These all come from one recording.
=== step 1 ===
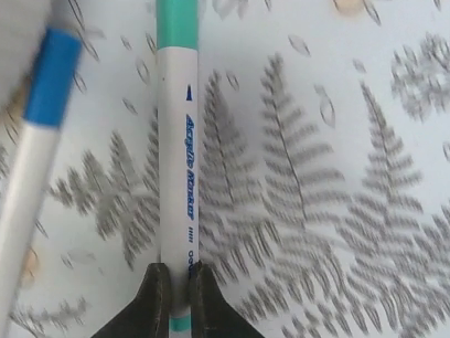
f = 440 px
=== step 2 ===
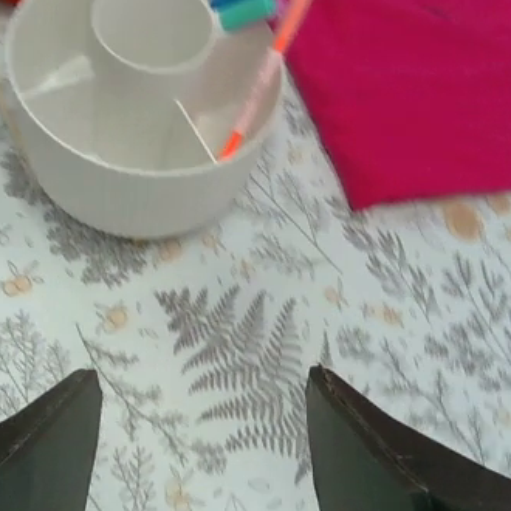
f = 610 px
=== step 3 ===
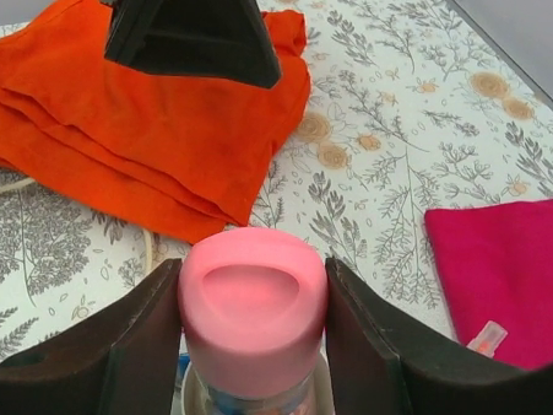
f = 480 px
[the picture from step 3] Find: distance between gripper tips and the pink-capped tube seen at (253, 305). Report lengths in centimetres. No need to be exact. 3
